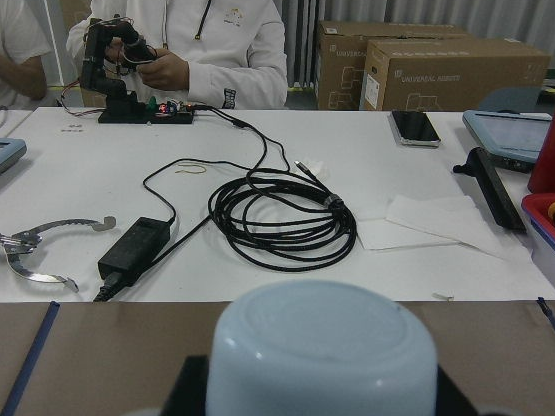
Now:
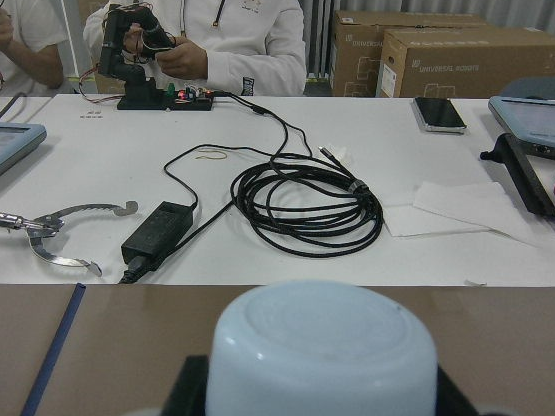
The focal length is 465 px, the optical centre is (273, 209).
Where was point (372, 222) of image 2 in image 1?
[346, 236]
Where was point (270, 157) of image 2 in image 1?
[248, 171]
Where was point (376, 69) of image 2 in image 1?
[360, 79]
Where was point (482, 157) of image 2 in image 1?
[455, 171]
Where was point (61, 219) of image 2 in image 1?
[39, 235]
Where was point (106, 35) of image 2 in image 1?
[87, 49]
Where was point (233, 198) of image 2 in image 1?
[210, 213]
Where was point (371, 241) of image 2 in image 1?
[344, 255]
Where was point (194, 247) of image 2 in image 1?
[171, 262]
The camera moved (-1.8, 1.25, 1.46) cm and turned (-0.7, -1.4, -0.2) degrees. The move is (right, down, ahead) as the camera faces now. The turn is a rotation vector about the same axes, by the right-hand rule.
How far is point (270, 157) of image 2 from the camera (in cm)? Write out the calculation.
Match in image 1: (248, 171)
Lens distortion: small
Without the rotation = (248, 171) rotated by (0.7, 1.4, 0.2) degrees = (260, 165)
Disparity in x = 260 - 270 = -10 px
Pixels from centre = 260 - 273 = -13 px
Depth = (focal length * move right - pixels from centre * move ahead) / disparity = (465 * (-1.8) - (-13) * 1.46) / (-10) = (-837 - (-18.98)) / (-10) = -818.02 / (-10) = 81.8 cm
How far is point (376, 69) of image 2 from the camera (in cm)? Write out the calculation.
Match in image 1: (360, 79)
Lens distortion: small
Without the rotation = (360, 79) rotated by (0.7, 1.4, 0.2) degrees = (373, 73)
Disparity in y = 73 - 69 = 4 px, too small to triangulate
Depth ≈ 284.6 cm
